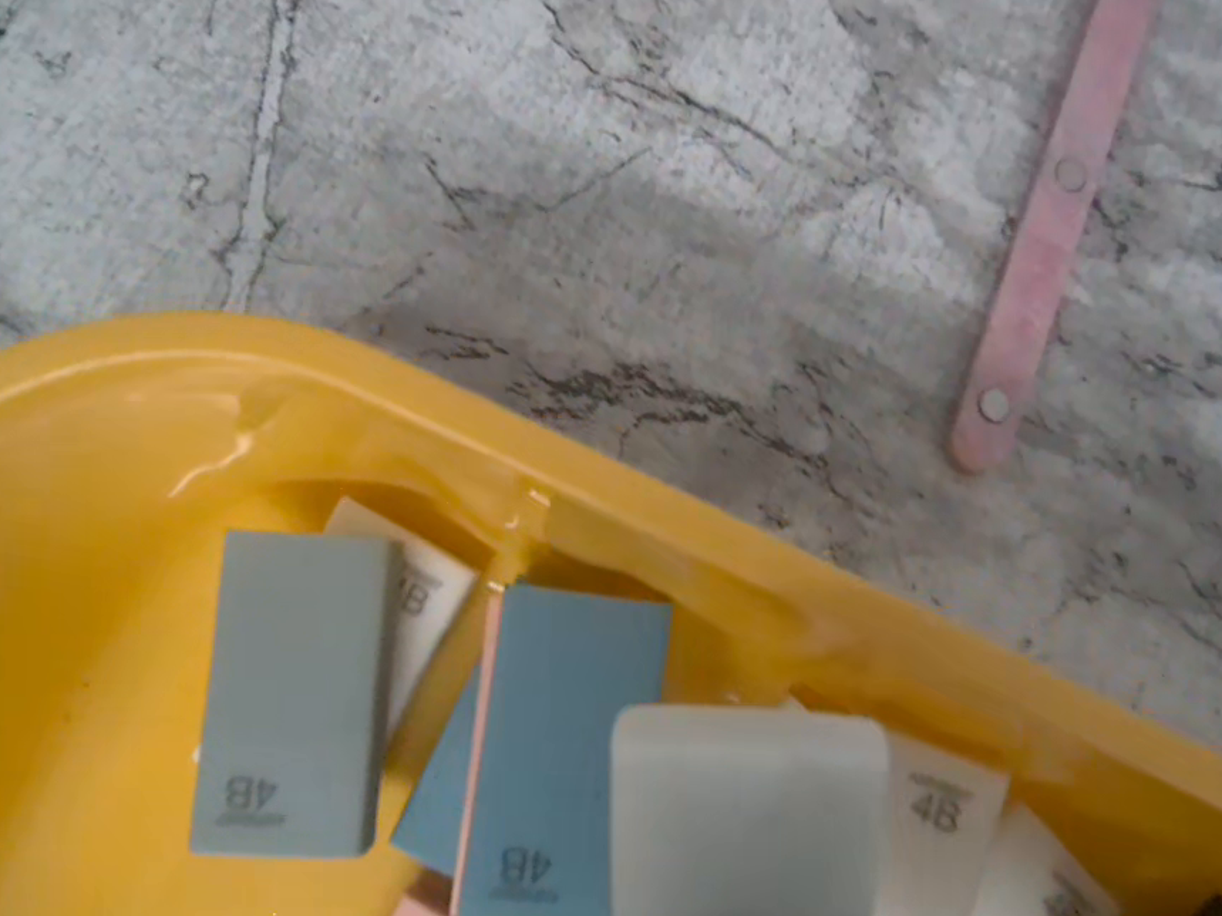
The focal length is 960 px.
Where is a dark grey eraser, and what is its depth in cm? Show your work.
Location: (299, 654)
Opposite edges: (208, 689), (384, 705)
Size in the image = √((384 - 208)² + (705 - 689)²) = 177 px
Actual size ≈ 2.6 cm
Depth = focal length · actual size / size in the image = 960 · 2.6 / 177 = 14.1 cm
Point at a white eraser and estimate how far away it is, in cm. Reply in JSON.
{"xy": [1039, 898], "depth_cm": 15.6}
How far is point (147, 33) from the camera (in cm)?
18.2
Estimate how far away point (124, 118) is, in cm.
17.9
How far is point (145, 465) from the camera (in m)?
0.14
